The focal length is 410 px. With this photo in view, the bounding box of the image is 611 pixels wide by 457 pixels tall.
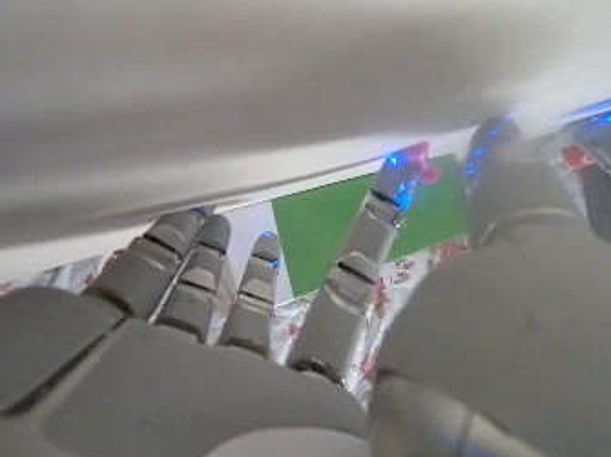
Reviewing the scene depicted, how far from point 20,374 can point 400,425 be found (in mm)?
54

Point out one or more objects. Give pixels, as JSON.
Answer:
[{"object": "small pink pin", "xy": [424, 155]}]

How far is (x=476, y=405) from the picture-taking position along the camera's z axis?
0.051 m

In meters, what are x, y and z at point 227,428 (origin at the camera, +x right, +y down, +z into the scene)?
(-0.012, 0.027, 0.058)

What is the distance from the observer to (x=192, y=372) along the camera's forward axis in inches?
2.51

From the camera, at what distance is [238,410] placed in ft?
0.198

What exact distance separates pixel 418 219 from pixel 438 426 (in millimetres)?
279

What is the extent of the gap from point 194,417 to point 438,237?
0.982ft

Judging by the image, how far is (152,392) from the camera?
0.059 metres

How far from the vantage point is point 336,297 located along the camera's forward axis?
0.117 metres

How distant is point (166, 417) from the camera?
0.057 meters

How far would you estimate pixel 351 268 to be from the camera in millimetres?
123

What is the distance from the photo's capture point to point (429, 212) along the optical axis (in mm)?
327

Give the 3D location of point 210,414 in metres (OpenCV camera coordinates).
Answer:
(-0.014, 0.026, 0.059)
